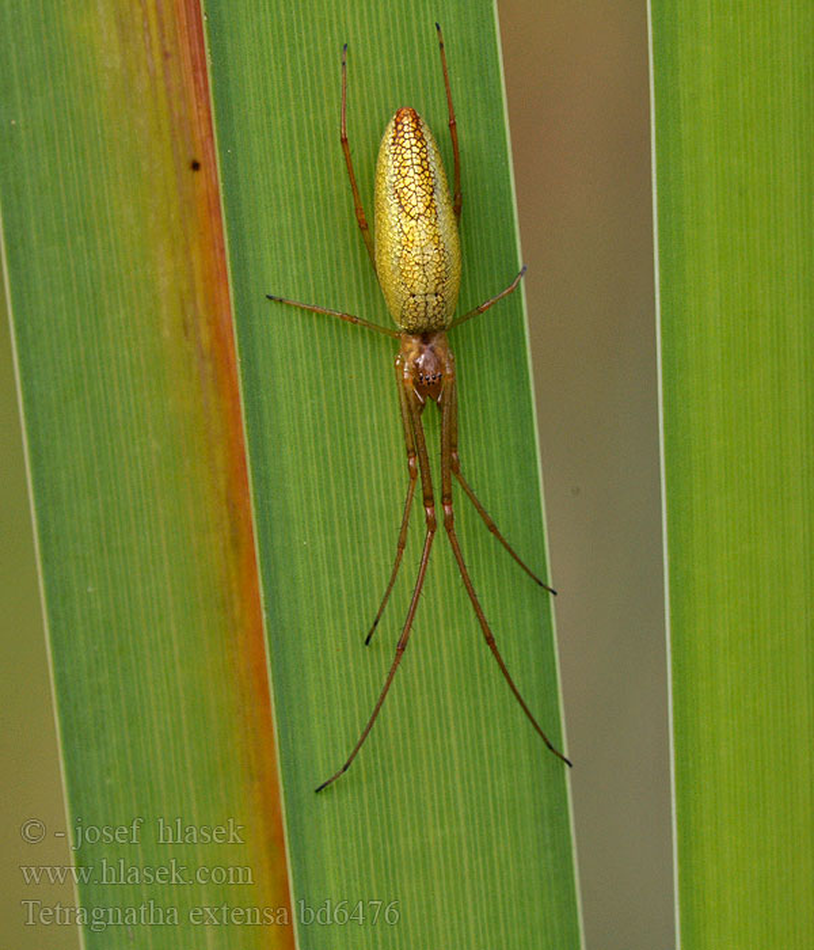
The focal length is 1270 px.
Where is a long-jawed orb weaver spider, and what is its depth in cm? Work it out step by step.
Location: (425, 344)
Opposite edges: (343, 772), (436, 23)
Apparent size = √((436 - 343)² + (772 - 23)²) = 755 px
Actual size ≈ 2.8 cm
Depth = focal length × actual size / apparent size = 1270 × 2.8 / 755 = 4.7 cm
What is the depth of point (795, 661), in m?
0.05
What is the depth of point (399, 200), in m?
0.05
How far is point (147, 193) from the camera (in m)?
0.05
